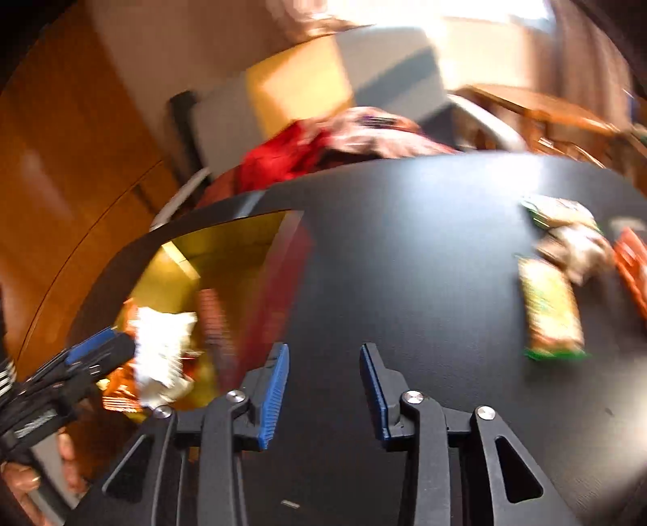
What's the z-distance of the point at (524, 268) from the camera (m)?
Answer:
0.173 m
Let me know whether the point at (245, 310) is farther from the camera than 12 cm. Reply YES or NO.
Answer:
YES
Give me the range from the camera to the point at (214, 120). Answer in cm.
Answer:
88.5 cm
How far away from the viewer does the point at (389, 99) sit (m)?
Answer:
0.695 m
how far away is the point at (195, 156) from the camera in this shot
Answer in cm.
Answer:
107.1 cm
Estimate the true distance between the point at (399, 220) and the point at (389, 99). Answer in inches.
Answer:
28.6 in
